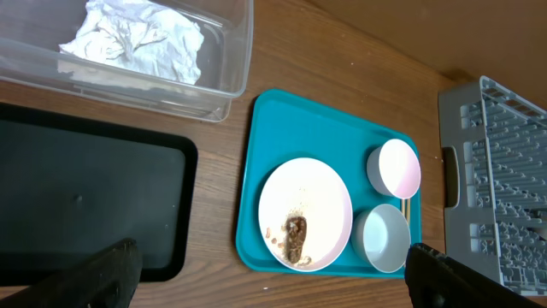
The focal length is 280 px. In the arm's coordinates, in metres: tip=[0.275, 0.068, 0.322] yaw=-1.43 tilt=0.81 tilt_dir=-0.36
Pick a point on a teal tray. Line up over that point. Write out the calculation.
Teal tray: at (301, 128)
Where the gripper would land: (166, 227)
Gap right in the picture ≈ 0.221 m
Gap up in the picture ≈ 0.178 m
Picture right, in the arm's axes = (cos(yaw), sin(yaw)) = (cos(-1.43), sin(-1.43)) = (0.140, -0.990)
Picture up, in the arm's axes = (-sin(yaw), cos(yaw)) = (0.990, 0.140)
Move = gap right · picture right + gap up · picture up = 0.221 · (0.140, -0.990) + 0.178 · (0.990, 0.140) = (0.207, -0.194) m
Goal = tip + move = (0.275, 0.068) + (0.207, -0.194) = (0.482, -0.126) m
Distance to move = √(0.207² + (-0.194)²) = 0.284 m
Lined up already (within 0.02 m)? 0.284 ≥ 0.02, so no
